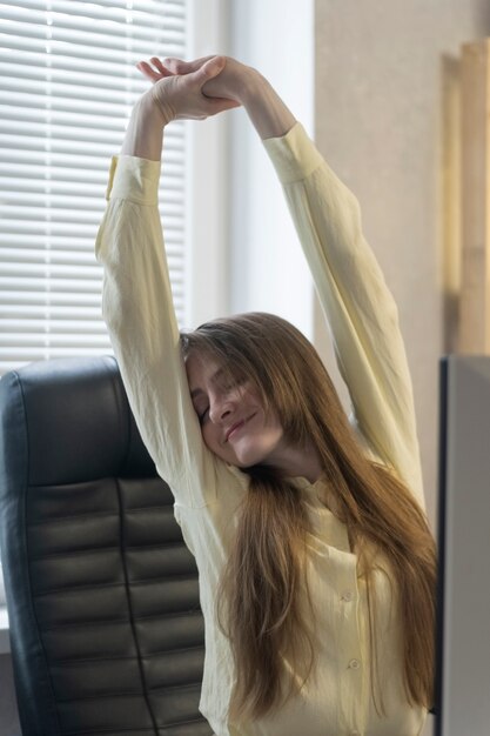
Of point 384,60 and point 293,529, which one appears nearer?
point 293,529

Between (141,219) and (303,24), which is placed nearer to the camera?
(141,219)

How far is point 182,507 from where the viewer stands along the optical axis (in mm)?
1411

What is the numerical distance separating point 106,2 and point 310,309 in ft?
2.52

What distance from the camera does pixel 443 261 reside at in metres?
2.42

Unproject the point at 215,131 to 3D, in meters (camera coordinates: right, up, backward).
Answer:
(-0.06, 0.52, -2.41)

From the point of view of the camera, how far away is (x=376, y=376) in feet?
4.99

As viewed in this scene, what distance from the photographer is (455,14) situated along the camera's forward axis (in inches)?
94.8

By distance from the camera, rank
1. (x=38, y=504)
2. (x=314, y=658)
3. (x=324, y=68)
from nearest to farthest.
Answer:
(x=314, y=658) → (x=38, y=504) → (x=324, y=68)

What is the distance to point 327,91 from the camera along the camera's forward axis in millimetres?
2152

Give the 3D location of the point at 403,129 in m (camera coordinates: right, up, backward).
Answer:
(0.33, 0.50, -2.31)

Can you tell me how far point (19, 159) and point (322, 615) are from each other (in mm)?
1230

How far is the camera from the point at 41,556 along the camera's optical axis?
5.37ft

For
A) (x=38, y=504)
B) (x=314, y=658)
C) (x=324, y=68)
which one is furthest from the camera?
(x=324, y=68)

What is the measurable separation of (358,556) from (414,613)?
0.09 m

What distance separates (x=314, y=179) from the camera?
1.49 meters

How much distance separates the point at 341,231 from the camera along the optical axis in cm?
149

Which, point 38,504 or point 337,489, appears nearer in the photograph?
point 337,489

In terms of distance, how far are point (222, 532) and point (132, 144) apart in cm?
51

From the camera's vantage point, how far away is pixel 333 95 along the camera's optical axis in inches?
85.1

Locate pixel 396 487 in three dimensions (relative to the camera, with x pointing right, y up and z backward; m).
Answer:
(0.20, -0.16, -1.43)

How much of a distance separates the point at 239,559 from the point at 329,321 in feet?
1.22

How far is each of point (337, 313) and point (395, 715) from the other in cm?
52
